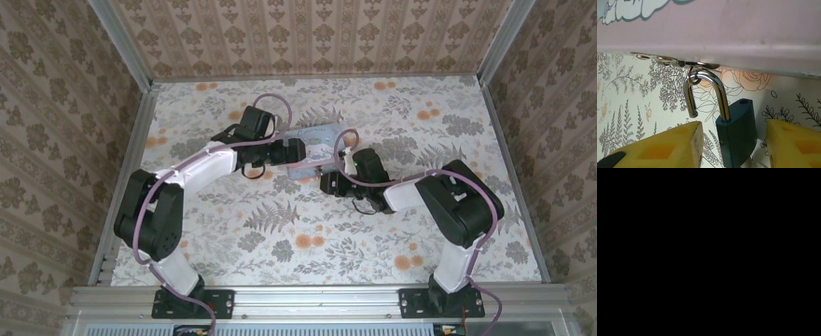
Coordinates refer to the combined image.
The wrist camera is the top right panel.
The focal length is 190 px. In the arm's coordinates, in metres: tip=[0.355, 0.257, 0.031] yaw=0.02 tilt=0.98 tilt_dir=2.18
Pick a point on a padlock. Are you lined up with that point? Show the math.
Padlock: at (739, 145)
Spot straight below the gripper: (735, 129)
Error right in the image ≈ 0.001 m
Error up in the image ≈ -0.007 m
Image right, in the arm's axes = (cos(yaw), sin(yaw)) = (cos(0.02), sin(0.02)) = (1.000, 0.020)
Image up, in the arm's axes = (-sin(yaw), cos(yaw)) = (-0.020, 1.000)
Move = error right × image right + error up × image up = 0.001 × (1.000, 0.020) + (-0.007) × (-0.020, 1.000) = (0.001, -0.007) m
Target = tip + move = (0.355, 0.257) + (0.001, -0.007) = (0.356, 0.250) m
Length of the move = √(0.001² + (-0.007)²) = 0.007 m
Lined up (within 0.02 m)? 0.007 < 0.02, so yes
